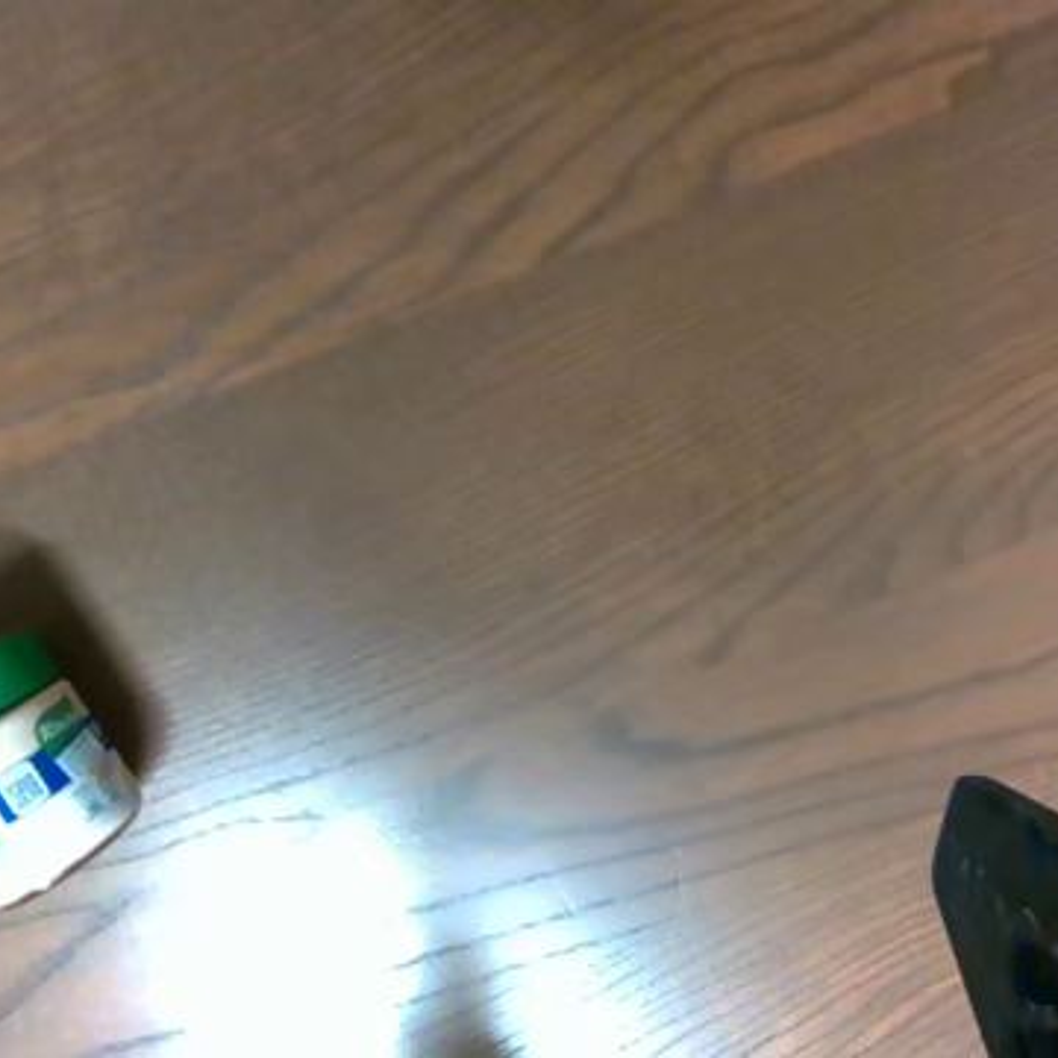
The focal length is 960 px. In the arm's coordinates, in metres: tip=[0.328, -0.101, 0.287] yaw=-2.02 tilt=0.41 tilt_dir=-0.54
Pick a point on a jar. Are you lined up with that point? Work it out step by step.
Jar: at (10, 771)
Going straight down, the gripper lands at: (413, 594)
Gap right in the image ≈ -0.136 m
Gap up in the image ≈ -0.053 m
Image right, in the arm's axes = (cos(yaw), sin(yaw)) = (cos(-2.02), sin(-2.02)) = (-0.434, -0.901)
Image up, in the arm's axes = (-sin(yaw), cos(yaw)) = (0.901, -0.434)
Move = gap right × image right + gap up × image up = -0.136 × (-0.434, -0.901) + (-0.053) × (0.901, -0.434) = (0.011, 0.146) m
Target = tip + move = (0.328, -0.101) + (0.011, 0.146) = (0.339, 0.045) m
Distance to move = √(0.011² + 0.146²) = 0.146 m
Lined up (within 0.02 m)? 0.146 ≥ 0.02, so no
